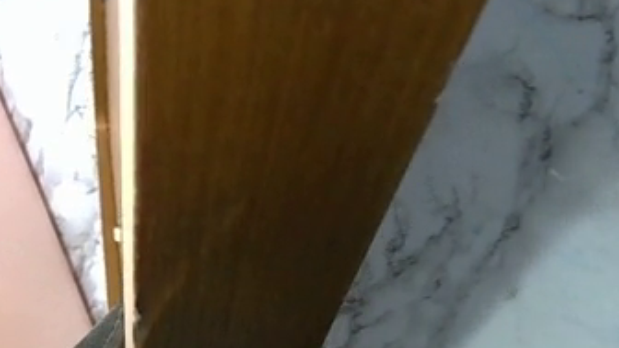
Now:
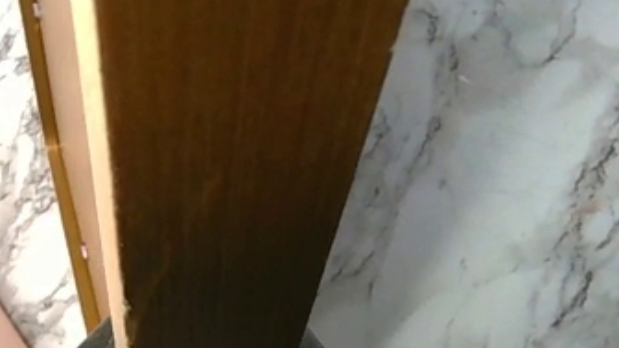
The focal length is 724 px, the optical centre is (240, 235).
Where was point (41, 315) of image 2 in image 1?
hidden
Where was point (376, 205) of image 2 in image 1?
[435, 299]
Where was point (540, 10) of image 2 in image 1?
out of view
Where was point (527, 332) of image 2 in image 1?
out of view
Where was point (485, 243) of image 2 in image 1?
out of view
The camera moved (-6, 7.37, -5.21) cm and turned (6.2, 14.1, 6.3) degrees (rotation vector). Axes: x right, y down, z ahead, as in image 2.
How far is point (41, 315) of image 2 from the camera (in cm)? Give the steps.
Same point in image 1: hidden, so can't triangulate
Depth by eye ≈ 54.1 cm
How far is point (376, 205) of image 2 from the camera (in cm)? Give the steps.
Same point in image 1: (435, 299)
Lens distortion: small
Corrected for the turn = (435, 299) rotated by (-6.2, -14.1, -6.3) degrees = (264, 364)
Shift in y = 364 - 205 = 159 px
Pixels from centre = 364 - 235 = 129 px
Depth = (focal length · move down - pixels from centre · move ahead) / shift = (724 · 7.37 - 129 · (-5.21)) / 159 = (5335.88 - (-672.09)) / 159 = 6007.97 / 159 = 37.8 cm
